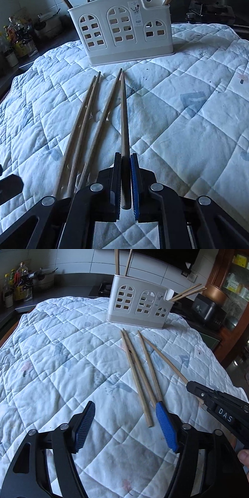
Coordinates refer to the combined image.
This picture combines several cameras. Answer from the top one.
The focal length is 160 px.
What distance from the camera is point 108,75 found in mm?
283

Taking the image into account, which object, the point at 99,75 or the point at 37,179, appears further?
the point at 99,75

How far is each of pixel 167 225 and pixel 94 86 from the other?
24.5 cm

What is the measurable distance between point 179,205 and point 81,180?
4.55 inches

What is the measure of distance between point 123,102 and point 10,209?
0.217m

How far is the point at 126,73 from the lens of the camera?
0.904ft

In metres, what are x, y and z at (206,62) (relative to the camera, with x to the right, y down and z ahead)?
(0.156, -0.116, 0.249)

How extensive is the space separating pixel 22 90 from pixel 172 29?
1.549ft

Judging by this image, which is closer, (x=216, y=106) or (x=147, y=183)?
(x=147, y=183)

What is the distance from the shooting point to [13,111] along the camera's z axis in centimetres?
30.1

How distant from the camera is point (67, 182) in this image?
0.517ft

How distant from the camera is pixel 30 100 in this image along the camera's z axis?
30.7cm

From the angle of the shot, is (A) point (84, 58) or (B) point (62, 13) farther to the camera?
(B) point (62, 13)

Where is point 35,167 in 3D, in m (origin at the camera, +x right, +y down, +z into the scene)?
(-0.120, 0.059, 0.180)

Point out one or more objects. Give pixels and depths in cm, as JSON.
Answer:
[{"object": "utensil holder", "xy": [121, 30], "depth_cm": 25.6}, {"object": "chopsticks", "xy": [104, 113], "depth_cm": 21.1}]

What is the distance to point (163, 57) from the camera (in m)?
0.286

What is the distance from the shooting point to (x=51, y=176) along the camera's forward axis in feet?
0.547

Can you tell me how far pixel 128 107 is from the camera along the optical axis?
215mm
